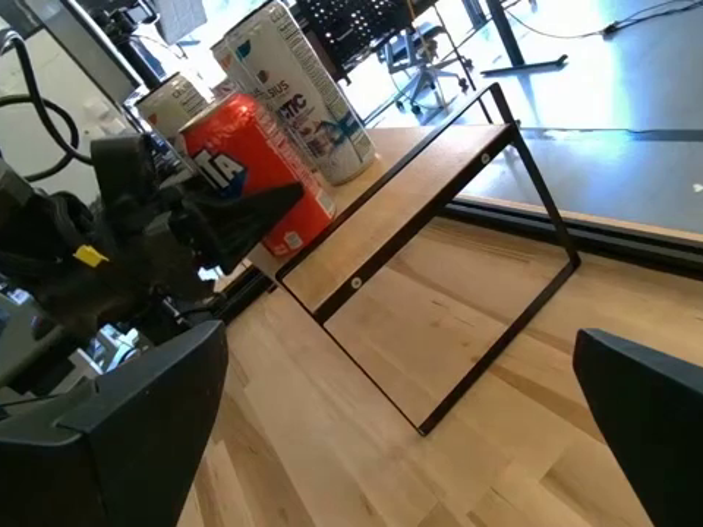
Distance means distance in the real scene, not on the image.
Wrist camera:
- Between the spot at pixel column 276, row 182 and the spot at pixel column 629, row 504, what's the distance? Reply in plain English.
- Roughly 11.7 inches.
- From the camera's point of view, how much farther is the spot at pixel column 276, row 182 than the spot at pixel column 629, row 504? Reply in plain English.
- Around 3.6 inches deeper.
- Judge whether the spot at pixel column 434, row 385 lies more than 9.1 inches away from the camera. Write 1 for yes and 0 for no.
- 1
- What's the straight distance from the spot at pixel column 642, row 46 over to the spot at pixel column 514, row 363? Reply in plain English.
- Straight line: 116.4 inches.
